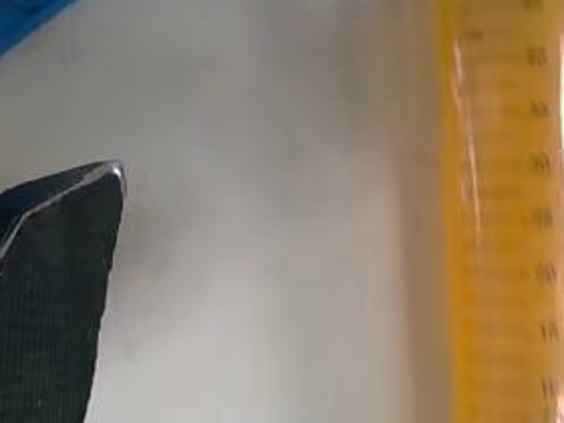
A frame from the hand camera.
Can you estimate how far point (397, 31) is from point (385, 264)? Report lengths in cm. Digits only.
4.8
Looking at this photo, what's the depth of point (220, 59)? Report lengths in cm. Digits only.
16.2
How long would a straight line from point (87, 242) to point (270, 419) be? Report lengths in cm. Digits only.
8.4
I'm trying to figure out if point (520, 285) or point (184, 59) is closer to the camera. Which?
point (520, 285)
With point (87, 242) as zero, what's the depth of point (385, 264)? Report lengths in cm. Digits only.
7.1
